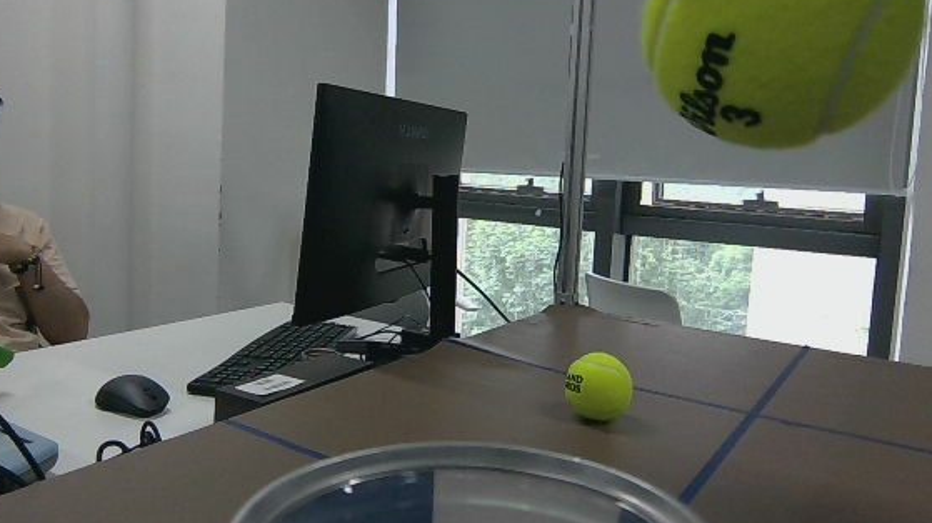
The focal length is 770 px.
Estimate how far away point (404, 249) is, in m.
1.23
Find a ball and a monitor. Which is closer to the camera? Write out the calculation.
Ball: pixel (596, 380), depth ≈ 77.8 cm
Monitor: pixel (385, 152), depth ≈ 114.0 cm
Depths: 77.8 < 114.0
Closer: ball
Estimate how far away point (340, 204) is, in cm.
103.6
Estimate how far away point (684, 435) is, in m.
0.76
